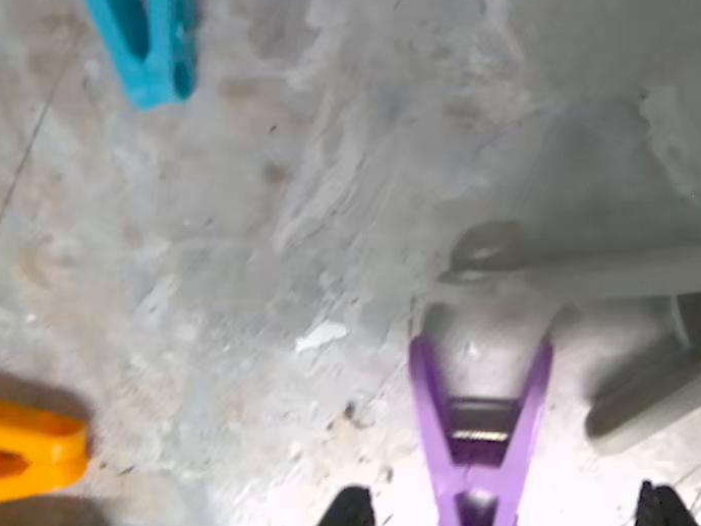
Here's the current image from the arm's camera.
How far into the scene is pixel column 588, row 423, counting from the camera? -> 14.0 cm
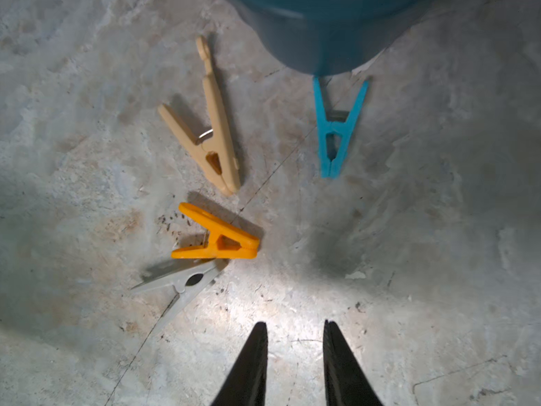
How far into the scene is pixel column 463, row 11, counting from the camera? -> 11.3 cm
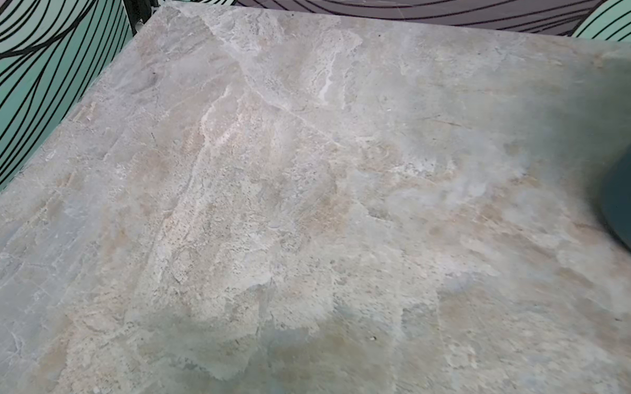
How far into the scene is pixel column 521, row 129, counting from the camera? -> 28.7 cm
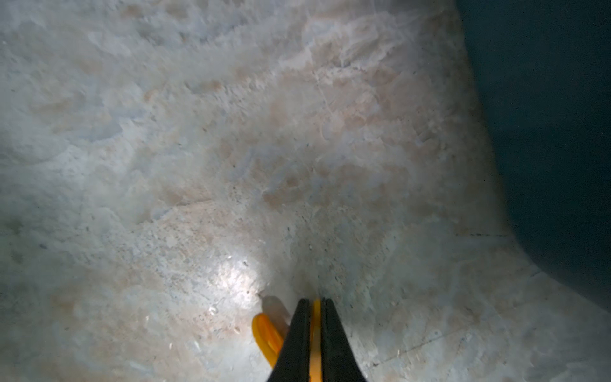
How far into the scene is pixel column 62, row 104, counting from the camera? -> 8.3 cm
